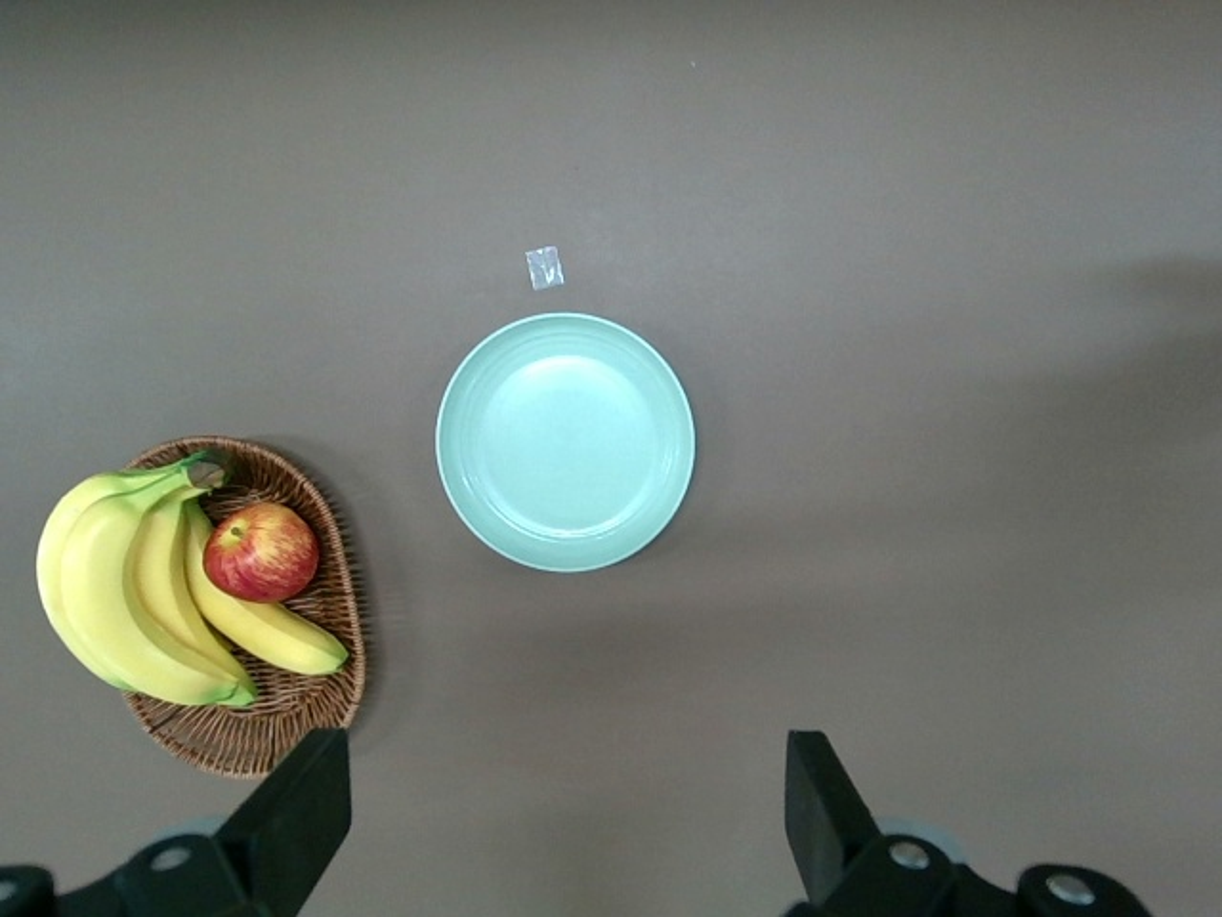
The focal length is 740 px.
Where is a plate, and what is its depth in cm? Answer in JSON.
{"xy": [566, 430], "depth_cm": 58.0}
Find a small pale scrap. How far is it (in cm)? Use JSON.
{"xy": [545, 258], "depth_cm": 56.7}
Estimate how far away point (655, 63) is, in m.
0.546
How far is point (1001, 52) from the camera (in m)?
0.537
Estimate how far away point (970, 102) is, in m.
0.542
